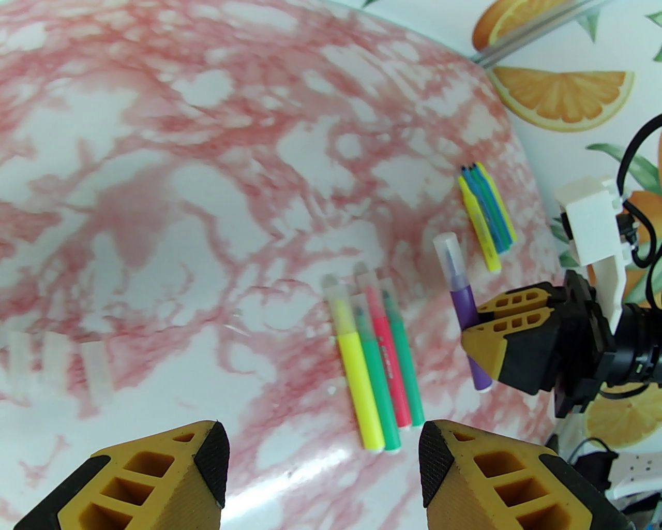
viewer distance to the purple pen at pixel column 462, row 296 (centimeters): 21.4
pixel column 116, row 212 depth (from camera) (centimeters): 18.5
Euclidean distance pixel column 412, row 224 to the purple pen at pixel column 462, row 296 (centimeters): 12.6
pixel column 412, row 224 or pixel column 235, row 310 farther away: pixel column 412, row 224
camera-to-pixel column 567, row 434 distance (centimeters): 48.9
